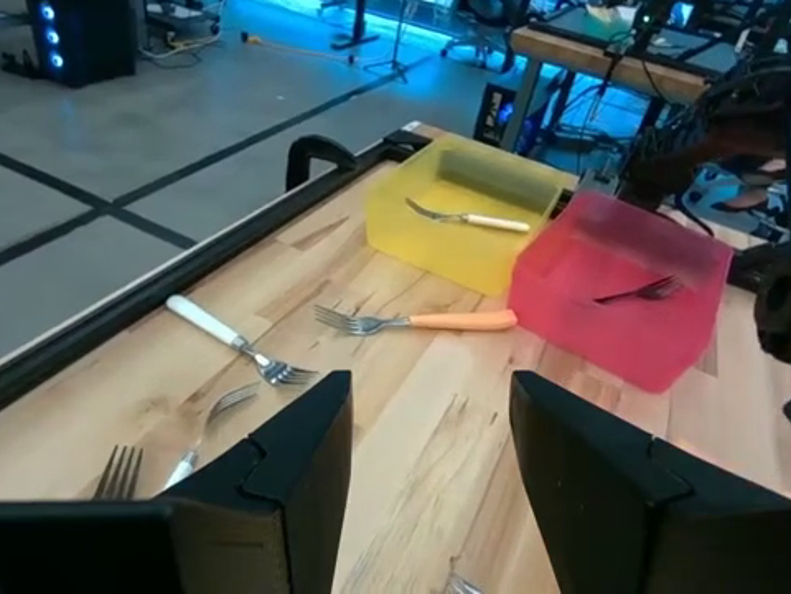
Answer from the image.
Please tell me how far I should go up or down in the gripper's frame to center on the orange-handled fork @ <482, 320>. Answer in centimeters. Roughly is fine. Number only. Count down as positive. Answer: +14
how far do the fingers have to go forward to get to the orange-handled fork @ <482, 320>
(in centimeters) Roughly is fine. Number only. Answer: 39
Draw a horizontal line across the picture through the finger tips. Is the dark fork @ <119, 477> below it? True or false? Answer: True
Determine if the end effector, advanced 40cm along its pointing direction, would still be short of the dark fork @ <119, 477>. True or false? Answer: False
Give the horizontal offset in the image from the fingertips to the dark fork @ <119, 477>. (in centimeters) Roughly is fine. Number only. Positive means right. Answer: -18
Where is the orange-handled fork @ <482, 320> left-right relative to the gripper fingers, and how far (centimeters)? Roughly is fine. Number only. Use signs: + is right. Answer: +9
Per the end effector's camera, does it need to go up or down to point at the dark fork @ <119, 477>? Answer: down
